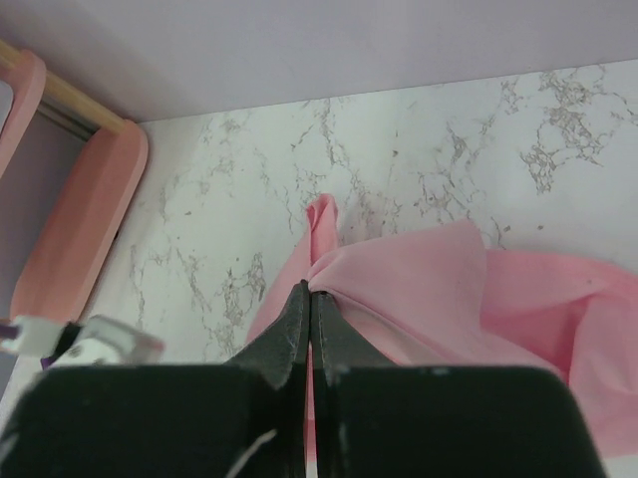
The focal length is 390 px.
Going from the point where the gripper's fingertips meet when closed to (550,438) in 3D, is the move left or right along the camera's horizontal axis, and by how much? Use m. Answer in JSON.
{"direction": "right", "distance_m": 0.020}

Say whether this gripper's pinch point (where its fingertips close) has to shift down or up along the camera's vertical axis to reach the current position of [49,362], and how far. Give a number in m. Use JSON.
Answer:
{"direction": "down", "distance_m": 0.046}

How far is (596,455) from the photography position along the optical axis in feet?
0.099

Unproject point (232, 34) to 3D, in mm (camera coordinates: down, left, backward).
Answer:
(-235, 96, -441)

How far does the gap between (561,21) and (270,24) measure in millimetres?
280

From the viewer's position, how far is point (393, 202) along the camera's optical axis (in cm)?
42.5

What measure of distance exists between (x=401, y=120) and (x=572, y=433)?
0.458m

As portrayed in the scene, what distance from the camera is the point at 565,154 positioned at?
36.2cm

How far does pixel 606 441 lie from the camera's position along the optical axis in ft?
0.881

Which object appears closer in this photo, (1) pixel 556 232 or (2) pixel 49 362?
(2) pixel 49 362

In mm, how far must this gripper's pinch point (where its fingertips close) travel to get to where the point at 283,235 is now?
330

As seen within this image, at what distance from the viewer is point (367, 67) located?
44.7 cm

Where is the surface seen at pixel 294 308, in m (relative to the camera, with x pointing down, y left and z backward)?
(0.021, 0.007, -0.118)

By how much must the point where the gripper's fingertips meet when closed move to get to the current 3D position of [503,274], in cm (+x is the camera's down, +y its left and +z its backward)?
(0.7, -15.5, -16.9)

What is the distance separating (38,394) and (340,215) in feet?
1.381

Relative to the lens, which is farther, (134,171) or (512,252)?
(134,171)

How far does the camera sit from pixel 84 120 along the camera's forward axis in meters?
0.703

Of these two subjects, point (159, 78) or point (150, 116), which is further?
point (150, 116)

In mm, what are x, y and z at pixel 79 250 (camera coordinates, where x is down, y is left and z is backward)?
(16, 373, -607)

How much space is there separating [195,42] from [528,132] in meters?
0.389

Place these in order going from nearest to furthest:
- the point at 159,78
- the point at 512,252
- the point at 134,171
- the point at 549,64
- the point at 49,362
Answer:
1. the point at 49,362
2. the point at 512,252
3. the point at 549,64
4. the point at 159,78
5. the point at 134,171

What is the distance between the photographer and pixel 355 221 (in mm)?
438

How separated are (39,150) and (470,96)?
2.312 feet

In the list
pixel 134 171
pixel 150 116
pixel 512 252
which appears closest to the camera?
pixel 512 252

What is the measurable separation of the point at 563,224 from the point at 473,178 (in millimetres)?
93

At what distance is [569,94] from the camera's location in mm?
378

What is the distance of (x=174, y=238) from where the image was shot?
1.839ft
